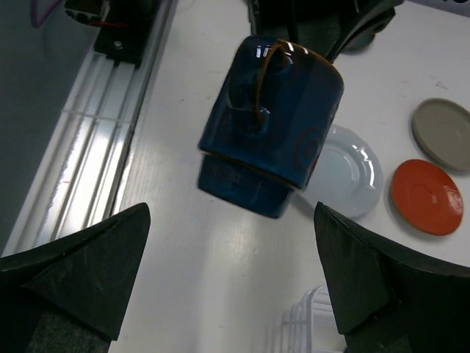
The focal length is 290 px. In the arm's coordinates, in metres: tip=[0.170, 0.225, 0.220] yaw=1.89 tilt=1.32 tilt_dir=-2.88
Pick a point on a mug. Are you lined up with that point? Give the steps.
Mug: pixel (273, 113)
Going straight down, the gripper lands at: (230, 210)
Gap right in the image ≈ 0.012 m
Gap up in the image ≈ 0.034 m
Image right, in the arm's axes = (cos(yaw), sin(yaw)) = (cos(1.89), sin(1.89)) = (-0.314, 0.949)
Image up, in the arm's axes = (-sin(yaw), cos(yaw)) = (-0.949, -0.314)
Move = gap right × image right + gap up × image up = 0.012 × (-0.314, 0.949) + 0.034 × (-0.949, -0.314) = (-0.036, 0.001) m
New position = tip + move = (0.170, 0.225) + (-0.036, 0.001) = (0.134, 0.226) m
Distance to move = √((-0.036)² + 0.001²) = 0.036 m
Lined up (within 0.02 m)? 0.036 ≥ 0.02, so no
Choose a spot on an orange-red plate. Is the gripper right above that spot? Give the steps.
Orange-red plate: pixel (427, 196)
Going straight down, the gripper lands at: (230, 210)
Gap right in the image ≈ 0.331 m
Gap up in the image ≈ 0.108 m
Image right, in the arm's axes = (cos(yaw), sin(yaw)) = (cos(1.89), sin(1.89)) = (-0.314, 0.949)
Image up, in the arm's axes = (-sin(yaw), cos(yaw)) = (-0.949, -0.314)
Move = gap right × image right + gap up × image up = 0.331 × (-0.314, 0.949) + 0.108 × (-0.949, -0.314) = (-0.206, 0.280) m
New position = tip + move = (0.170, 0.225) + (-0.206, 0.280) = (-0.036, 0.505) m
Distance to move = √((-0.206)² + 0.280²) = 0.348 m
Lined up (within 0.02 m)? 0.348 ≥ 0.02, so no
